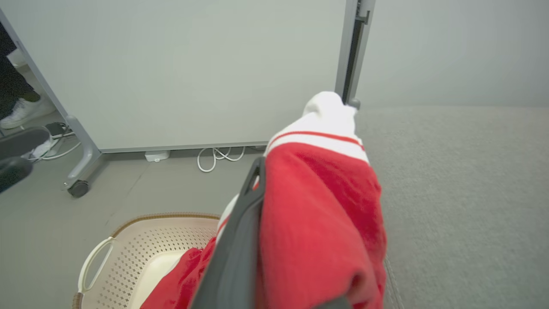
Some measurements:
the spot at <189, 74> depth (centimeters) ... 66.0
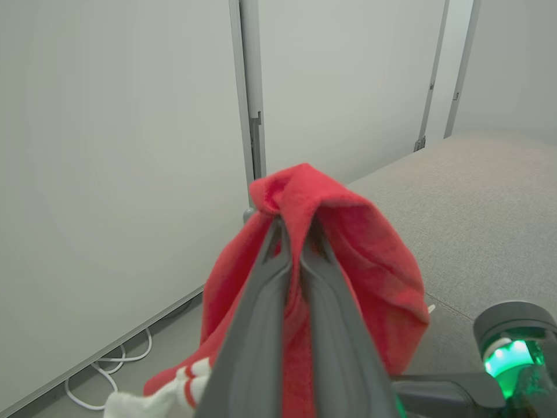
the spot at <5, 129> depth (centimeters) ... 42.8
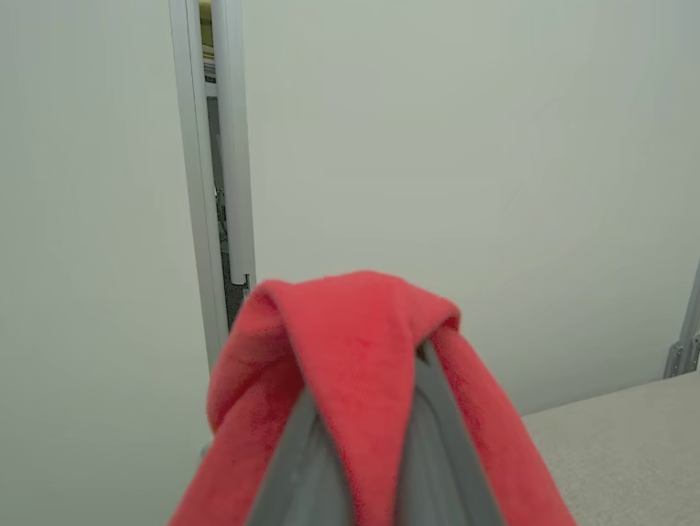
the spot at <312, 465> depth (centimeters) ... 6.1
